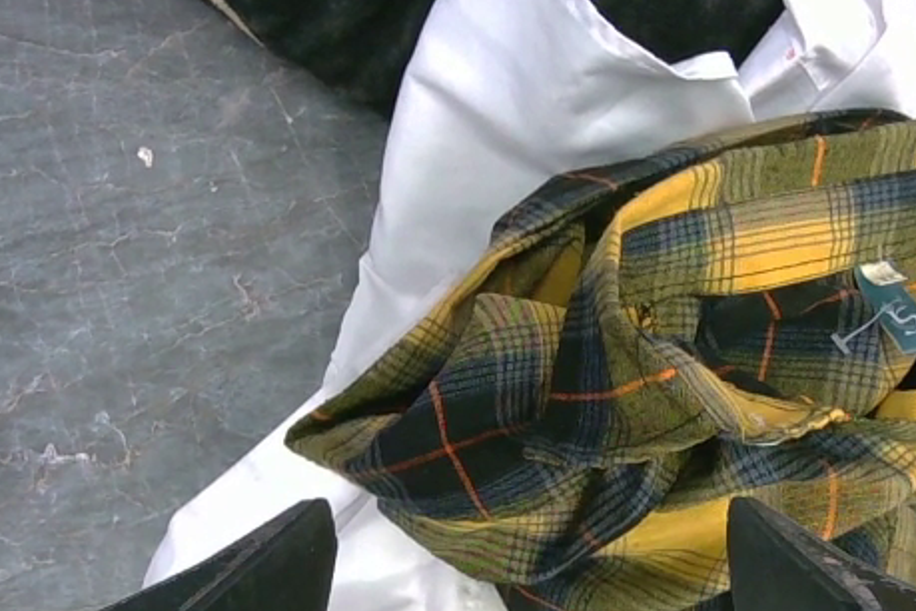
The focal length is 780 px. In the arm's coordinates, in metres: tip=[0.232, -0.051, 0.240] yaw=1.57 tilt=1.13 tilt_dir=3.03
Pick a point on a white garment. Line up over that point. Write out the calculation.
White garment: pixel (487, 194)
Where the gripper would land: (454, 548)
Offset right in the image ≈ 0.020 m
Offset up in the image ≈ 0.158 m
Image right, in the arm's axes = (cos(yaw), sin(yaw)) = (cos(1.57), sin(1.57)) = (0.001, 1.000)
Image up, in the arm's axes = (-sin(yaw), cos(yaw)) = (-1.000, 0.001)
Move = offset right × image right + offset up × image up = 0.020 × (0.001, 1.000) + 0.158 × (-1.000, 0.001) = (-0.158, 0.020) m
Target = tip + move = (0.232, -0.051) + (-0.158, 0.020) = (0.074, -0.031) m
Distance to move = √((-0.158)² + 0.020²) = 0.159 m
Lined up already (within 0.02 m)? 0.159 ≥ 0.02, so no
